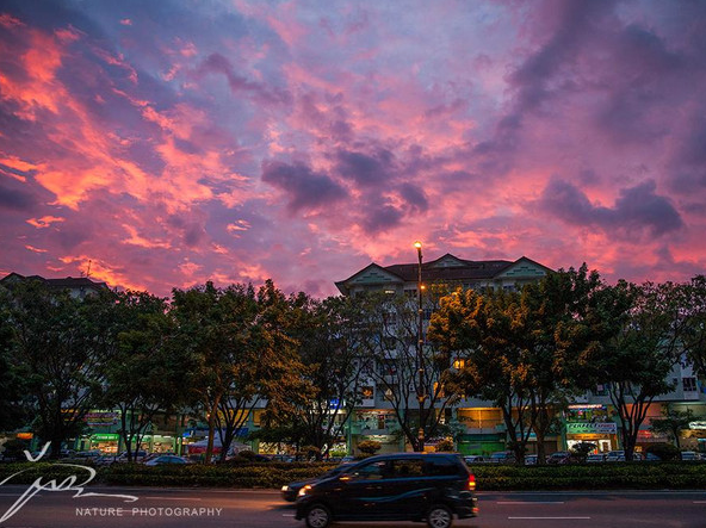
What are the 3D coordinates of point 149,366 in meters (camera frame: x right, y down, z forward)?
(-9.23, 4.67, 24.52)

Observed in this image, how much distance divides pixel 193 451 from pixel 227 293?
35.7 m

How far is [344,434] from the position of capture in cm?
5712

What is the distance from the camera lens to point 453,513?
39.8 feet

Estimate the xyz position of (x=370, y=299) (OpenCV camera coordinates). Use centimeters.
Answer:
(113, 234, 3512)

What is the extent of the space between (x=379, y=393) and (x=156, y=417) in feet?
83.9

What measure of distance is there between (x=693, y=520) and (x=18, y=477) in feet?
82.5

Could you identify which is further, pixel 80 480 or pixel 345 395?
pixel 345 395

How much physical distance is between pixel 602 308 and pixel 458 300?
6.30 metres

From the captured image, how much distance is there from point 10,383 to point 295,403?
45.9 feet

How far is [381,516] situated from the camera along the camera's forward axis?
12332 mm

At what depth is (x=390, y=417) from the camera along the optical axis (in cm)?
5695

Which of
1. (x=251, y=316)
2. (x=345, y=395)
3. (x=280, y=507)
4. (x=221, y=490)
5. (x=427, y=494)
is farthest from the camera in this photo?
(x=345, y=395)

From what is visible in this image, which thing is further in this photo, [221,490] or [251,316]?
[251,316]

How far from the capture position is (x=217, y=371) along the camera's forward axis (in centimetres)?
2511

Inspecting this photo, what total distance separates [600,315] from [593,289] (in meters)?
2.18

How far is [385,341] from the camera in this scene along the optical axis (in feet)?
117

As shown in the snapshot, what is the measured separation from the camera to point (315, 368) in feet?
96.1

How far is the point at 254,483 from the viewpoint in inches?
899

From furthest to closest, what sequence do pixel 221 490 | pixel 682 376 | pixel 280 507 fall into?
1. pixel 682 376
2. pixel 221 490
3. pixel 280 507

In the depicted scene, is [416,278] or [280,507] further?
[416,278]

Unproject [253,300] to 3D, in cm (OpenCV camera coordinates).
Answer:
(-502, 188, 2721)

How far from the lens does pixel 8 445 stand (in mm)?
48845
